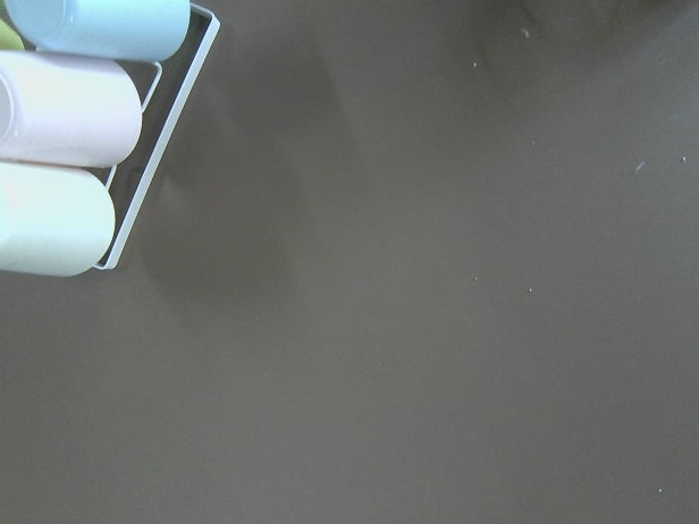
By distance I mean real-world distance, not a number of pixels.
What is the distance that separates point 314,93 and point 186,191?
119mm

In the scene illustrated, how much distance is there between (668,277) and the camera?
373 mm

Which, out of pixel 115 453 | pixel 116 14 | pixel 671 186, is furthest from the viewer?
pixel 115 453

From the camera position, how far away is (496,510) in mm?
386

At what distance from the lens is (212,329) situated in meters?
0.396

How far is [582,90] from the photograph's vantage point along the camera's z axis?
1.223 feet

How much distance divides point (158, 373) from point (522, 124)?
1.067 feet

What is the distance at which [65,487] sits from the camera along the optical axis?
41.0 centimetres

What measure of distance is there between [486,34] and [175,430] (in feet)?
1.216

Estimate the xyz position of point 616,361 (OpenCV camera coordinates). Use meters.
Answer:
(0.191, 0.071, 0.377)

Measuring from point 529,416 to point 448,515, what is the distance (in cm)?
9.4

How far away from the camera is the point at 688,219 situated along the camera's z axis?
14.59 inches

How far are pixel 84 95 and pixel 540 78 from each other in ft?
0.967

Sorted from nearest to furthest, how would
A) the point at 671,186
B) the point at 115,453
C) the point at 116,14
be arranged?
the point at 116,14
the point at 671,186
the point at 115,453

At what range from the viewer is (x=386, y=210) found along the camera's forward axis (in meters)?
0.383

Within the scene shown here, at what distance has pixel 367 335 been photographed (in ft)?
1.272

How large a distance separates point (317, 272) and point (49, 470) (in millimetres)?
262

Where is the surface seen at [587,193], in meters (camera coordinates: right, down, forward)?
(0.169, -0.049, 0.374)

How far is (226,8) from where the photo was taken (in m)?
0.387

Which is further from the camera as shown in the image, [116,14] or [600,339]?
[600,339]

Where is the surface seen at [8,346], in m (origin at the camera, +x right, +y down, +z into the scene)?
(-0.265, 0.066, 0.411)

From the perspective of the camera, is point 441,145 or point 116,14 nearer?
point 116,14
